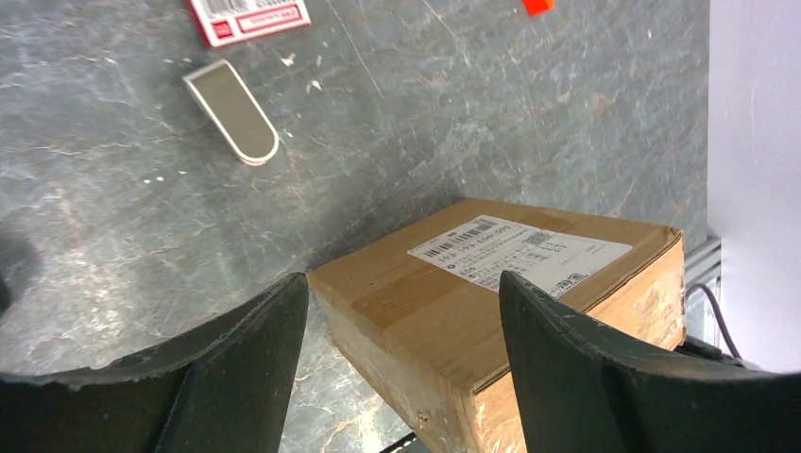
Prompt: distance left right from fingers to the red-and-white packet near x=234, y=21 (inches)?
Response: left 4.1 inches

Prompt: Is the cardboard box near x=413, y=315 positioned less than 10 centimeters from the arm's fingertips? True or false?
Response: true

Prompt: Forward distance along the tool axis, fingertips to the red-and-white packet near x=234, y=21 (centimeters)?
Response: about 18.2 centimeters

